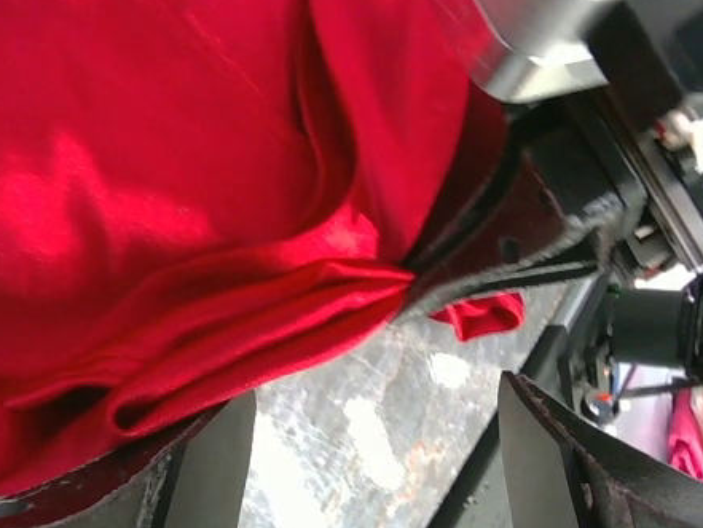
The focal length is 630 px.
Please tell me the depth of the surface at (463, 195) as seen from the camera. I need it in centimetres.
18.2 cm
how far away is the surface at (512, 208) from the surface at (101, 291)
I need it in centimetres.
10.4 cm
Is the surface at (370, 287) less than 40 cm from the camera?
yes
